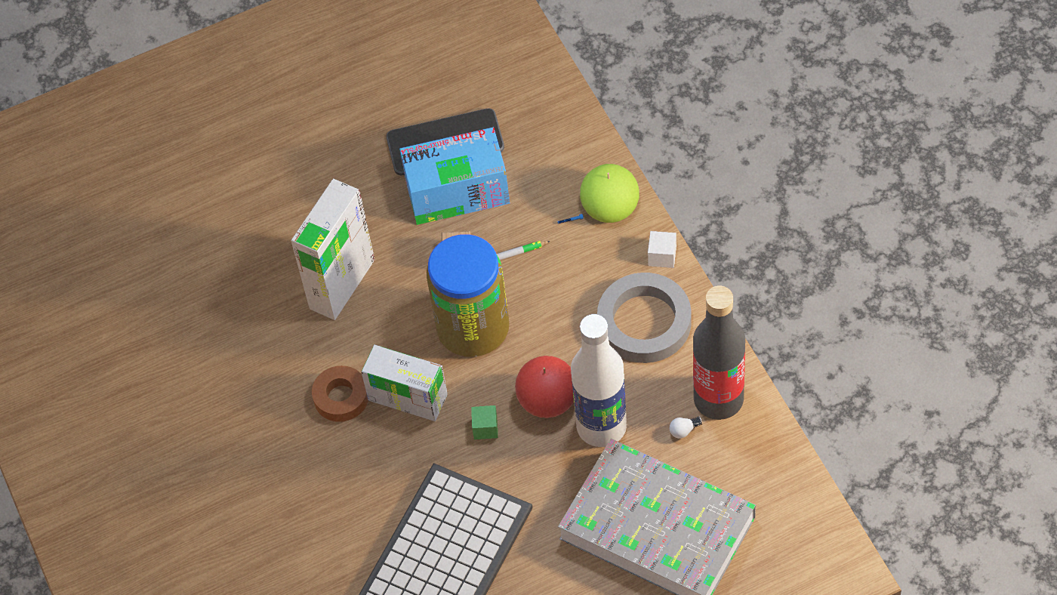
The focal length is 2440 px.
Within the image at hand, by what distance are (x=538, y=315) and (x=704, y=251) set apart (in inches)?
39.36

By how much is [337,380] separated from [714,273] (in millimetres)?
1123

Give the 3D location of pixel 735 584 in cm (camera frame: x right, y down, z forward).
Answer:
(23.6, 32.7, 278.4)

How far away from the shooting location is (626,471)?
2829 mm

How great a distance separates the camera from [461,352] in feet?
9.677

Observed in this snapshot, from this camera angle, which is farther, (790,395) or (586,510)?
(790,395)

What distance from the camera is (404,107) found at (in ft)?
10.367

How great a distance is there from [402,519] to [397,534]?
0.070 feet

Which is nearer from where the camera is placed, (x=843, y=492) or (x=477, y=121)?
(x=477, y=121)

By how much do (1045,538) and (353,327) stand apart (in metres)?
1.224

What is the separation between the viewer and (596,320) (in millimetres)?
2708

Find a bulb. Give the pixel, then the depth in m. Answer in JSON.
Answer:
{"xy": [683, 426], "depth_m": 2.868}

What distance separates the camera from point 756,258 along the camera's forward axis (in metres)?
3.929

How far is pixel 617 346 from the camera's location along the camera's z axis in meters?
2.930

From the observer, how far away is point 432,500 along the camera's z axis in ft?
9.344

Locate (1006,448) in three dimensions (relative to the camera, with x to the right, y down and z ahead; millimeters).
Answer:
(728, 231, 3724)

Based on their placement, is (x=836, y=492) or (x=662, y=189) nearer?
(x=836, y=492)

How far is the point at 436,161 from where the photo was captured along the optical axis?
3022 mm
